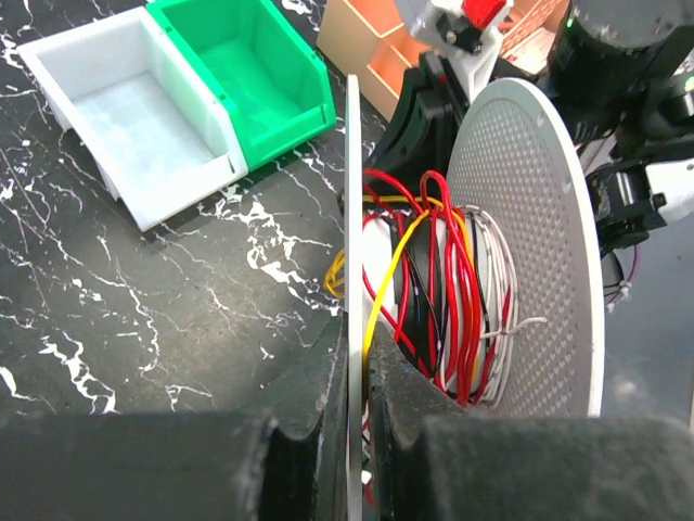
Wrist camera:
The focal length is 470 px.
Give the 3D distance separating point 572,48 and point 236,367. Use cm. 37.3 centimetres.
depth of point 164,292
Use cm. 45.5 centimetres.
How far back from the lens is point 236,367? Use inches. 17.7 inches.
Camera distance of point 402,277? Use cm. 17.8 centimetres.
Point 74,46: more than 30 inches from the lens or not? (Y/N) N.
